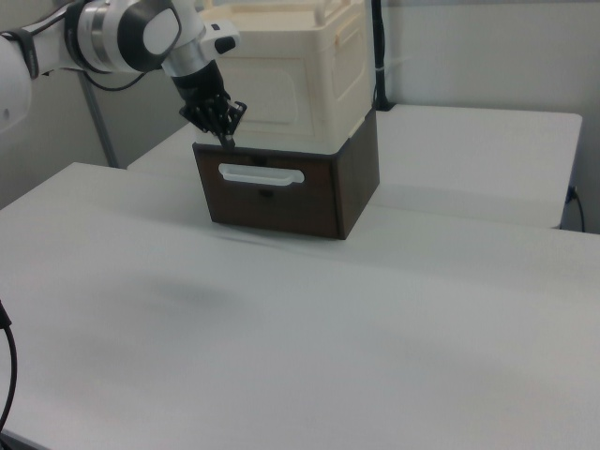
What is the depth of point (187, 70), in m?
0.869
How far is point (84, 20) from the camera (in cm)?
76.0
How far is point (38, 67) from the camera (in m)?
0.748
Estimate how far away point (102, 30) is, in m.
0.744
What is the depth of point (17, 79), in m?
0.592
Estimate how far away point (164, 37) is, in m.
0.772
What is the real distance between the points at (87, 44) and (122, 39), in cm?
6.1
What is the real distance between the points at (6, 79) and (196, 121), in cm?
43.5
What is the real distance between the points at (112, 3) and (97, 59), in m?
0.076
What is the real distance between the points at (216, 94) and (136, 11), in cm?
20.7
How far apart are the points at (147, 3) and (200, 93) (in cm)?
17.9
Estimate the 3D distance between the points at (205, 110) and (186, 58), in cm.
12.4
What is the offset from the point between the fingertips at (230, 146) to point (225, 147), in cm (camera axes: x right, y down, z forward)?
-0.7, 0.3, -1.0
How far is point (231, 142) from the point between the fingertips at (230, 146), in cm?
2.1
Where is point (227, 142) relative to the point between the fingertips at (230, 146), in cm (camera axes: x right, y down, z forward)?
-0.2, -0.5, -2.1
